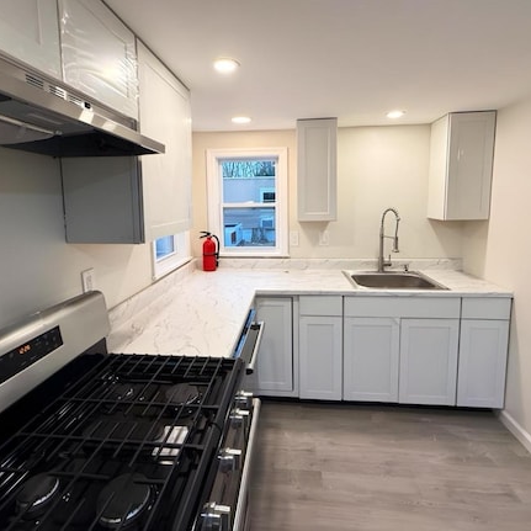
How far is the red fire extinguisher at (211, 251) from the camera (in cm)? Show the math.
Edge pixels: (209, 231), (212, 271)
Actual size ~ 35.4 cm
Size in pixels = sqrt((212 - 209)**2 + (271 - 231)**2) = 40 px
Focal length ~ 330 px
Distance from the camera = focal length * actual size / size in pixels = 330 * 35.4 / 40 = 292.1 cm
